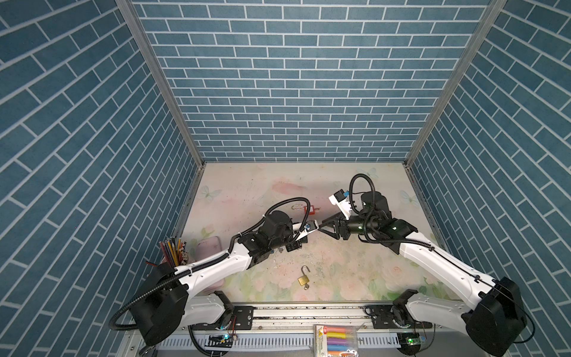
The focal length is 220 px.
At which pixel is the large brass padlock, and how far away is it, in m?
(304, 280), 0.842 m
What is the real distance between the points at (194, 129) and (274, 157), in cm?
43.4
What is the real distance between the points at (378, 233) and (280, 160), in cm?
79.4
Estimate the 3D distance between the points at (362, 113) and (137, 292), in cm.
102.3
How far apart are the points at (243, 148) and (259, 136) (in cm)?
12.4
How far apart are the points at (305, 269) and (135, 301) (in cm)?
58.7
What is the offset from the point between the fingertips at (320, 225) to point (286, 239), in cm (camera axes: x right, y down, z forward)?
-11.5, 3.6, -5.1
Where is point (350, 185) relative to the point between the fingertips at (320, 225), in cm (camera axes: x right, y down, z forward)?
7.9, -13.7, -9.2
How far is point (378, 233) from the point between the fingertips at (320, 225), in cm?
20.7
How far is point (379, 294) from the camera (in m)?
0.807
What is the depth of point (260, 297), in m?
0.800
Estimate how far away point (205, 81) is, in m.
0.919
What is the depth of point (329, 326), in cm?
73.7
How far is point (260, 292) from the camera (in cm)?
80.8
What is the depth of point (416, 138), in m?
1.156
